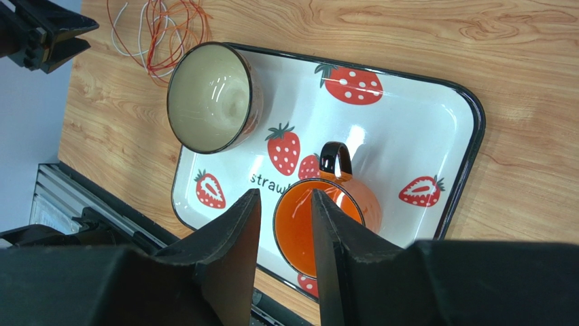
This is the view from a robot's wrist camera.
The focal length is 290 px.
How far sideways must you move the gripper to be aligned with the orange mug at (353, 196) (mm)? Number only. Count right as positive.
Answer: 56
Looking at the image, how far left or right of the fingertips is the tray at (410, 130) (mm)? Number only. Use signs: + is right.
Answer: 127
What advance is still needed to bring the fingertips level with the orange mug at (353, 196) (mm)? Number only.
Answer: 50
Distance from the jaw tips to the tray at (410, 130) along the approach axis (mm)? Number only.
Answer: 131
